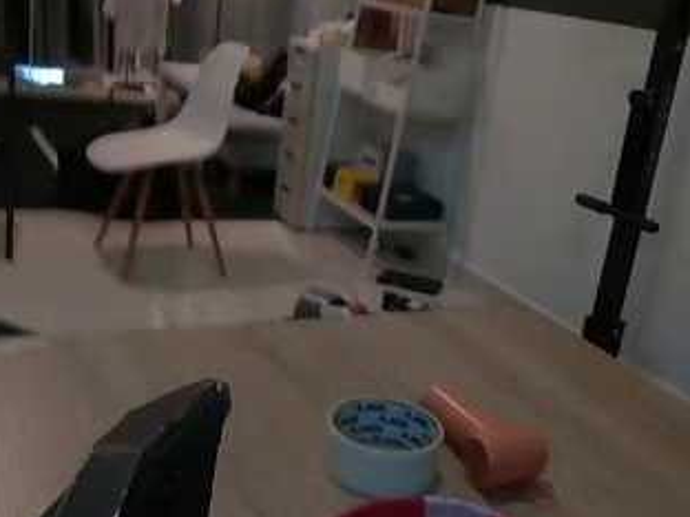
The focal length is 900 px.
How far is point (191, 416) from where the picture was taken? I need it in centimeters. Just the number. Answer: 10.1
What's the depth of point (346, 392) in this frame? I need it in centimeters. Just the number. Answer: 75.2
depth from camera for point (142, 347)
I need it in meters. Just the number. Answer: 0.790
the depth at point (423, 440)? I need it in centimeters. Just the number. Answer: 63.5
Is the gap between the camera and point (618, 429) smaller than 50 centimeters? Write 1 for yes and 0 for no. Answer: 0
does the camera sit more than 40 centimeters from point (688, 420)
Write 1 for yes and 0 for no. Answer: 1
